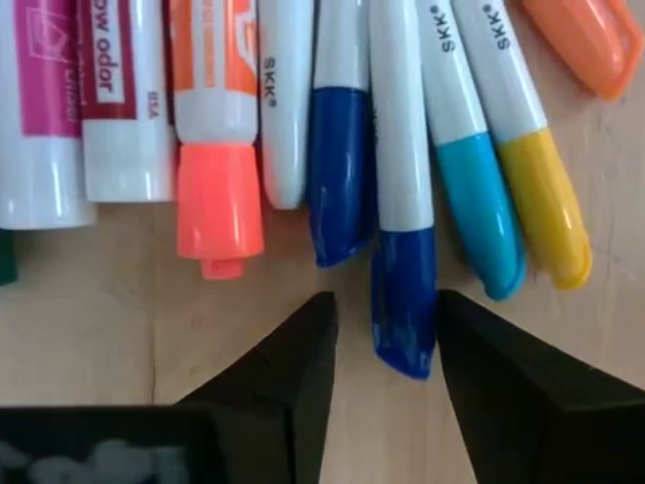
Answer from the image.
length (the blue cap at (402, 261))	0.03 metres
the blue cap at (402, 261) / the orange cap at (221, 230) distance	0.04 metres
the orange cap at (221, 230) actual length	0.03 metres
